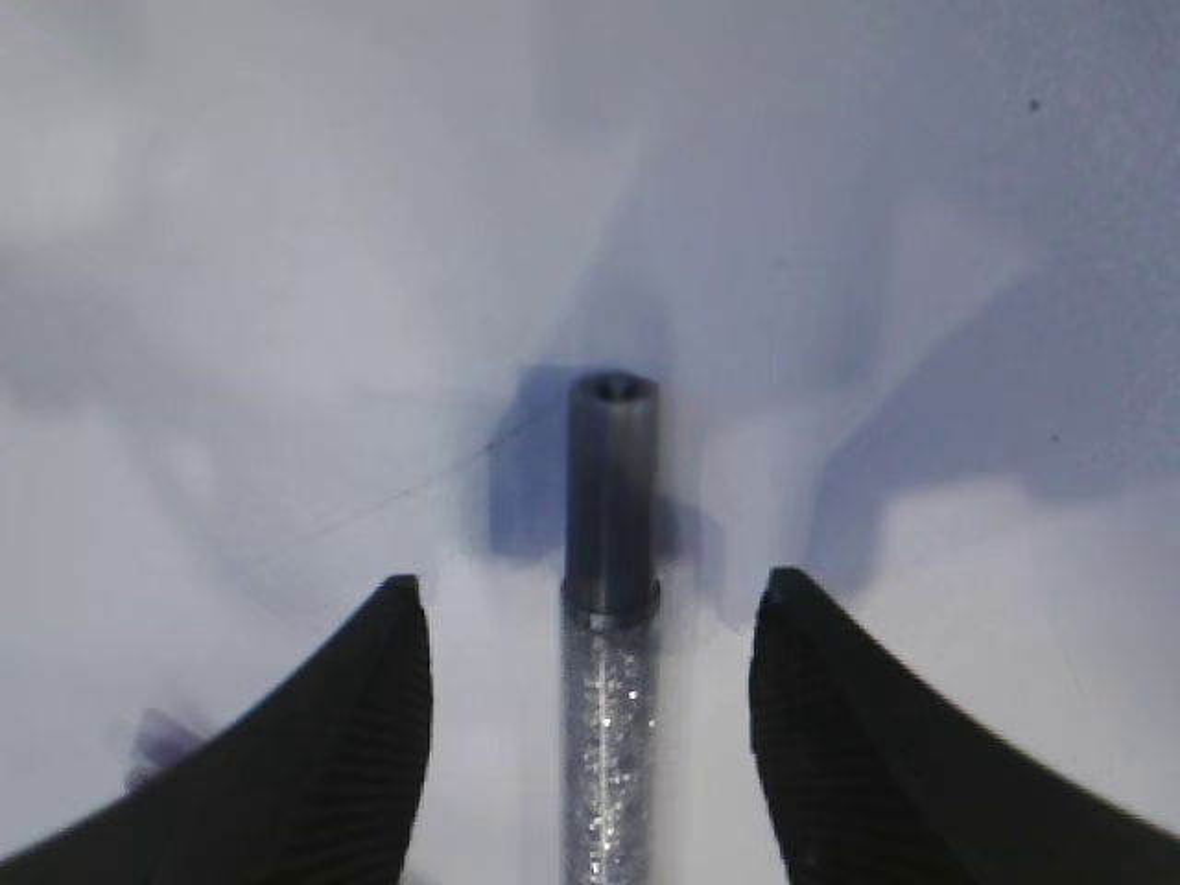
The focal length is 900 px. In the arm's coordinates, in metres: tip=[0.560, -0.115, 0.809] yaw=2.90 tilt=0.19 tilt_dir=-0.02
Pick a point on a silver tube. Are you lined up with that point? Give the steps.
Silver tube: at (609, 644)
Spot straight below the gripper: (585, 597)
Offset right in the picture ≈ 0.003 m
Offset up in the picture ≈ -0.005 m
Picture right, in the arm's axes = (cos(yaw), sin(yaw)) = (cos(2.90), sin(2.90)) = (-0.971, 0.239)
Picture up, in the arm's axes = (-sin(yaw), cos(yaw)) = (-0.239, -0.971)
Move = offset right × picture right + offset up × picture up = 0.003 × (-0.971, 0.239) + (-0.005) × (-0.239, -0.971) = (-0.002, 0.006) m
Goal = tip + move = (0.560, -0.115) + (-0.002, 0.006) = (0.558, -0.109) m
Length of the move = √((-0.002)² + 0.006²) = 0.006 m
Lined up (within 0.02 m)? 0.006 < 0.02, so yes
